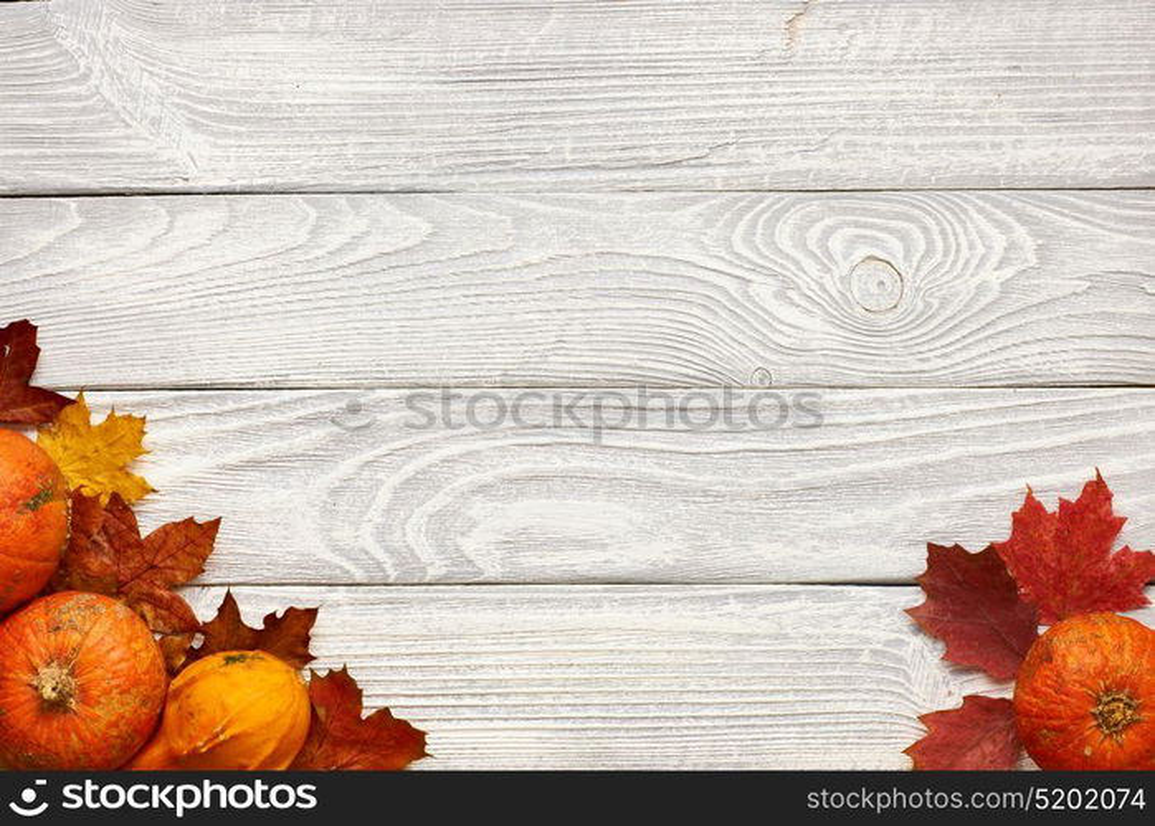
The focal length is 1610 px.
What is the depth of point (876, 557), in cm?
98.2
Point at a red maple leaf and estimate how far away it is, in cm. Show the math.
Location: (136, 560)
Opposite edges: (71, 534), (185, 582)
Size in pixels = √((185 − 71)² + (582 − 534)²) = 124 px
Real size ≈ 7.4 cm
Distance = focal length × real size ÷ size in pixels = 1610 × 7.4 ÷ 124 = 96.1 cm
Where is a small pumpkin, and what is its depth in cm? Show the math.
Location: (230, 716)
Opposite edges: (128, 767), (306, 691)
Size in pixels = √((306 − 128)² + (767 − 691)²) = 194 px
Real size ≈ 11.0 cm
Distance = focal length × real size ÷ size in pixels = 1610 × 11.0 ÷ 194 = 91.3 cm
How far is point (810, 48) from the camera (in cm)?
100.7
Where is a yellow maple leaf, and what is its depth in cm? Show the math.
Location: (96, 451)
Opposite edges: (53, 422), (151, 489)
Size in pixels = √((151 − 53)² + (489 − 422)²) = 119 px
Real size ≈ 7.2 cm
Distance = focal length × real size ÷ size in pixels = 1610 × 7.2 ÷ 119 = 97.4 cm
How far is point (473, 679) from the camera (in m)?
0.970
